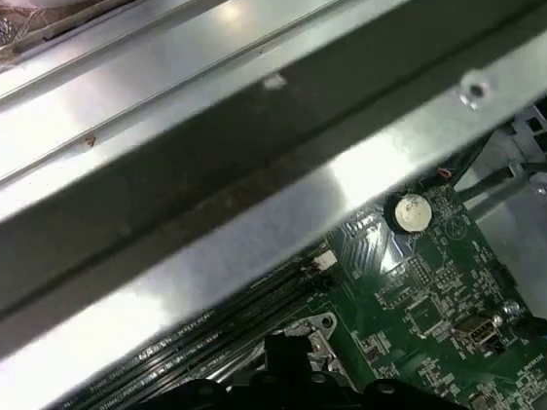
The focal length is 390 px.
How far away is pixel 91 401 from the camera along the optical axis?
17.4 cm

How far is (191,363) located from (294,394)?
0.090m

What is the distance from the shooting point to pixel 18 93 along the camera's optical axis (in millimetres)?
203

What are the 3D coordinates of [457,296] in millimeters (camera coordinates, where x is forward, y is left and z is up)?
(204, -97, -48)

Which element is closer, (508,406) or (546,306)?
(508,406)

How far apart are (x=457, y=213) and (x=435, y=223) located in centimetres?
1.4

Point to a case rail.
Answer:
(246, 161)

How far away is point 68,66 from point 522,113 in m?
0.258

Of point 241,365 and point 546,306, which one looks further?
point 546,306

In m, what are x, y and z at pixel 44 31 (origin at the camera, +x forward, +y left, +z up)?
(0.202, 0.124, 0.094)

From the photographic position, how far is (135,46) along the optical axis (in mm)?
212

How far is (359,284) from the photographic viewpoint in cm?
19.8

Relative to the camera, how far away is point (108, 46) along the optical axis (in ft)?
0.690

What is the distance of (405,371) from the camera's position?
196 millimetres

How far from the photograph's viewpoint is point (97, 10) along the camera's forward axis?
0.682 ft

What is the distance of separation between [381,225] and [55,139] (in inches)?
7.00

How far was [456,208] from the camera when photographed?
0.209 meters

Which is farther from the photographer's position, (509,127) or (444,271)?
(509,127)
